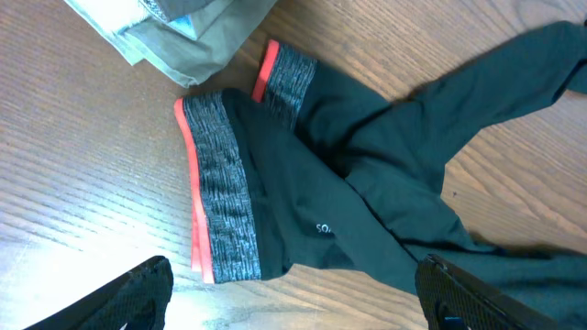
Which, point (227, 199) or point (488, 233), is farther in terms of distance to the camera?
point (488, 233)

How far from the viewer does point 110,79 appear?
22.4 centimetres

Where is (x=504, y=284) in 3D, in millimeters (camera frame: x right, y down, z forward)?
(266, 152, 375)

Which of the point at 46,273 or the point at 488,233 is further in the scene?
the point at 488,233

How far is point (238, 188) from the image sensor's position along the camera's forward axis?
0.225 m

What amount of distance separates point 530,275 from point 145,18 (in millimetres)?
510

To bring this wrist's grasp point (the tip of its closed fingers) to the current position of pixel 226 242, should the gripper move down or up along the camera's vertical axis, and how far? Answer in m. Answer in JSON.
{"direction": "down", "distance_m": 0.025}

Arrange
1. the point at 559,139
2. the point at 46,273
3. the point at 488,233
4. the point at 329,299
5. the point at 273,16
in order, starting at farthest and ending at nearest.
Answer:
the point at 559,139 > the point at 488,233 > the point at 329,299 > the point at 273,16 > the point at 46,273

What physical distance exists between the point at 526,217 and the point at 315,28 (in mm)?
371

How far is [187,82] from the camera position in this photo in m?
0.235

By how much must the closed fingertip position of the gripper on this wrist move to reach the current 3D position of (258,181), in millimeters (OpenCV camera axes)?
(-27, -22, 129)

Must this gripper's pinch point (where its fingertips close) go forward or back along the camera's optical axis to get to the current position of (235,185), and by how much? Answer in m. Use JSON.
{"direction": "forward", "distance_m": 0.129}

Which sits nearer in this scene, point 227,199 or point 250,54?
point 227,199

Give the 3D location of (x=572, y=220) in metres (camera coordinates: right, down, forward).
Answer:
(0.406, 0.080, 0.432)

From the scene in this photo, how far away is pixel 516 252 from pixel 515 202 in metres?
0.068

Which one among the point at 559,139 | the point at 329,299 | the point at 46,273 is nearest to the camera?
the point at 46,273

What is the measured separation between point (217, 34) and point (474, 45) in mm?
304

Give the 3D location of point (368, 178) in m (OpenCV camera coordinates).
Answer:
(0.063, 0.011, 0.261)

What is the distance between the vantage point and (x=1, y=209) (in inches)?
8.03

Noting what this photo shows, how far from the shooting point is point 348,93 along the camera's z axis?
0.942 ft

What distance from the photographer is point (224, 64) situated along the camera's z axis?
0.250 m

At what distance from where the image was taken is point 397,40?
12.44 inches

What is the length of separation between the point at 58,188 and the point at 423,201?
12.42 inches

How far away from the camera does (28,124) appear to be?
207mm

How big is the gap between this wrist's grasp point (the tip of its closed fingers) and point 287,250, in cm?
14.9

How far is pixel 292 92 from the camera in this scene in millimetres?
262

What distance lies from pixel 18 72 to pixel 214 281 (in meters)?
0.202
